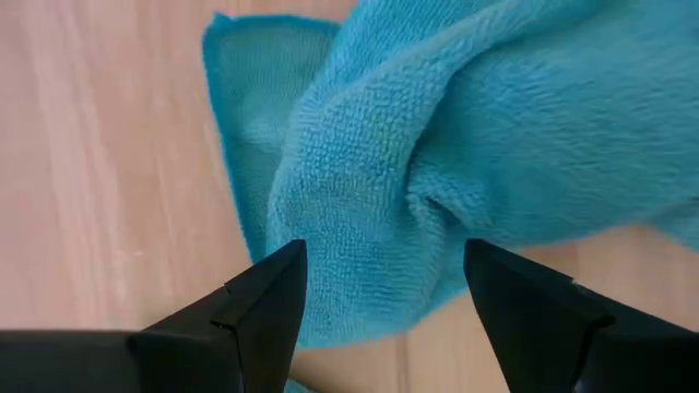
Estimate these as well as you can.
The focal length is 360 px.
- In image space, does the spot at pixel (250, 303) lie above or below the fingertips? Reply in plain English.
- The spot at pixel (250, 303) appears below the fingertips in the shot.
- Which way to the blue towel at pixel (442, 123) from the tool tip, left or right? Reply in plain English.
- Right, as far as I can tell.
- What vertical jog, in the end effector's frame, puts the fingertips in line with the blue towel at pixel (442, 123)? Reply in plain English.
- 41 millimeters up in the tool frame.
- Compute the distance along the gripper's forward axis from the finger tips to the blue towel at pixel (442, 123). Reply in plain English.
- 5 millimeters from the fingertips.
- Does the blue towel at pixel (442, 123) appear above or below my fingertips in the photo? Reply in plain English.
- The blue towel at pixel (442, 123) appears above the fingertips in the photo.
